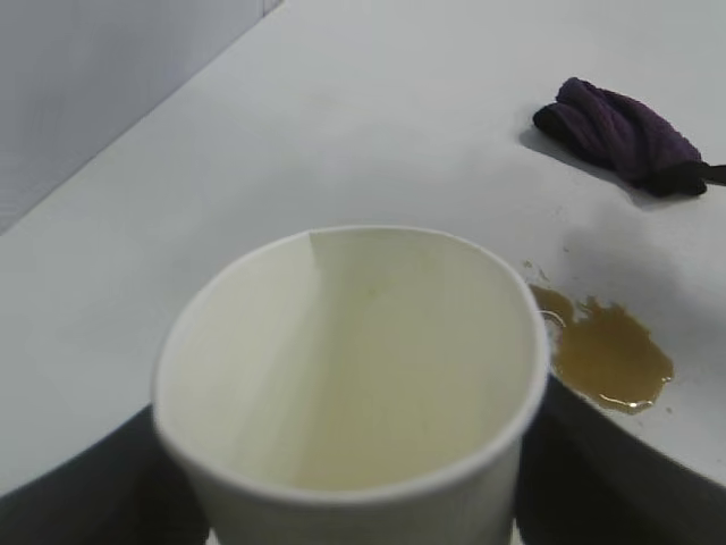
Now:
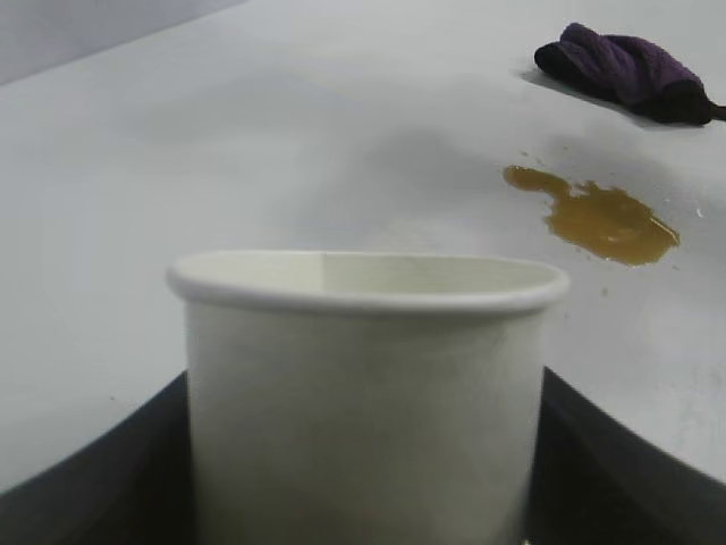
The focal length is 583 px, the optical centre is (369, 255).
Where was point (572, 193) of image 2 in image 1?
[575, 318]
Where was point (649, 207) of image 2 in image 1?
[646, 328]
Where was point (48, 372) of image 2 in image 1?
out of view
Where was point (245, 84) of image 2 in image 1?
[243, 198]
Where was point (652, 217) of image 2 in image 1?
[649, 342]
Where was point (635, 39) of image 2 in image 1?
[636, 104]
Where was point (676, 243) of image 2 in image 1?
[671, 376]
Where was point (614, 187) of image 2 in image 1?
[614, 304]
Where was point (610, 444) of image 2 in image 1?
on the gripper
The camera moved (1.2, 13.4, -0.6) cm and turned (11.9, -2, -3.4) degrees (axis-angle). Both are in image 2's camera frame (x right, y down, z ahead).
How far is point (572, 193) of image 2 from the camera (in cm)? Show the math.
Match in image 1: (575, 318)
Lens distortion: small
Corrected for the turn = (575, 318) rotated by (-11.9, 2, 3.4) degrees = (601, 461)
Disparity in y = 461 − 193 = 268 px
Pixels from centre = 461 − 255 = 206 px
Depth = (focal length × move down − pixels from centre × move ahead) ÷ disparity = (583 × 13.4 − 206 × (-0.6)) ÷ 268 = (7812.2 − (-123.6)) ÷ 268 = 7935.8 ÷ 268 = 29.6 cm
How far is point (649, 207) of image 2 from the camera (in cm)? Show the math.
Match in image 1: (646, 328)
Lens distortion: small
Corrected for the turn = (646, 328) rotated by (-11.9, 2, 3.4) degrees = (678, 477)
Disparity in y = 477 − 207 = 270 px
Pixels from centre = 477 − 255 = 222 px
Depth = (focal length × move down − pixels from centre × move ahead) ÷ disparity = (583 × 13.4 − 222 × (-0.6)) ÷ 270 = (7812.2 − (-133.2)) ÷ 270 = 7945.4 ÷ 270 = 29.4 cm
